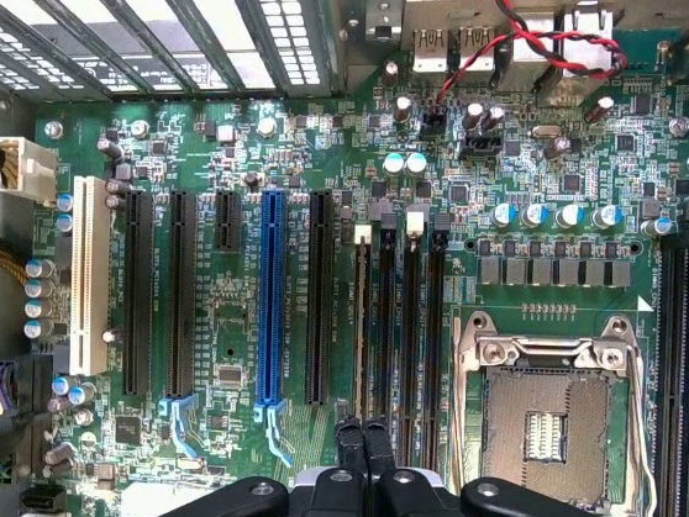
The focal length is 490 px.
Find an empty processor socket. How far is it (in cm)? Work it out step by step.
Location: (546, 426)
Edges: (485, 433), (605, 438)
Apparent size = √((605 − 485)² + (438 − 433)²) = 120 px
Actual size ≈ 4.8 cm
Distance = focal length × actual size / apparent size = 490 × 4.8 / 120 = 19.6 cm
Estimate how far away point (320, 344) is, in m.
0.203
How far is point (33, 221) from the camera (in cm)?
22.6
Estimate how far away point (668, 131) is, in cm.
19.7
